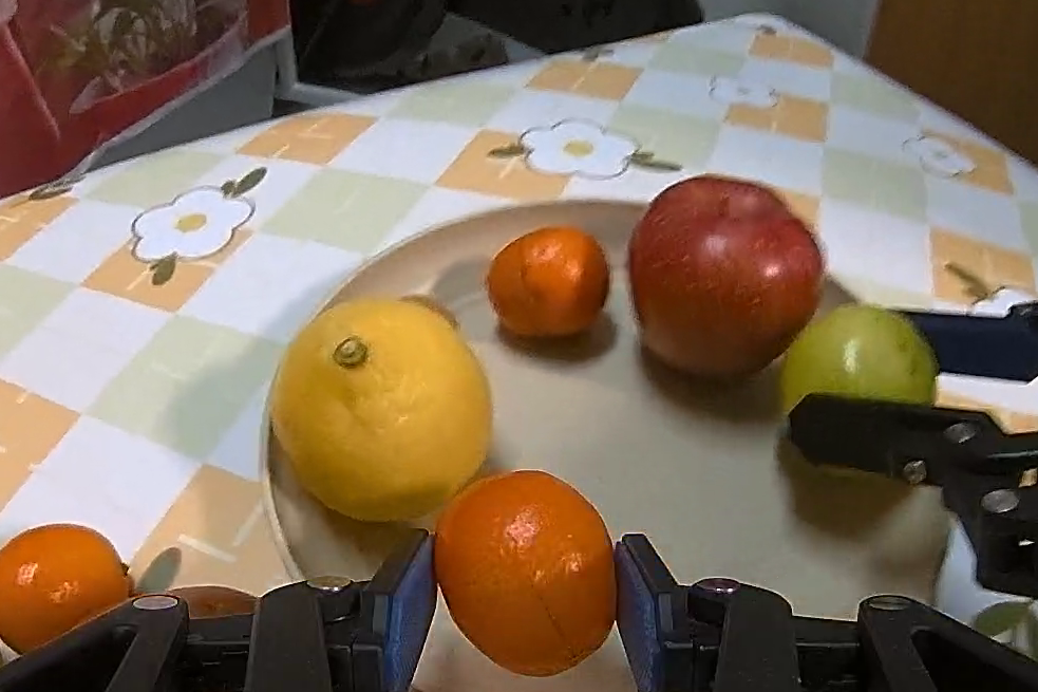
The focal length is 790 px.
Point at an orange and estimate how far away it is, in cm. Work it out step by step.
Position in the image: (524, 572)
Edges: (518, 470), (533, 677)
Size in the image = √((533 - 518)² + (677 - 470)²) = 208 px
Actual size ≈ 4.0 cm
Depth = focal length × actual size / size in the image = 790 × 4.0 / 208 = 15.2 cm
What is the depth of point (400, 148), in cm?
36.3
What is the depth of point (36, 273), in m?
0.295
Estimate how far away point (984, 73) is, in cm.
66.3
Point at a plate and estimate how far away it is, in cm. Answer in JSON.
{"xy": [643, 453], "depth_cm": 23.2}
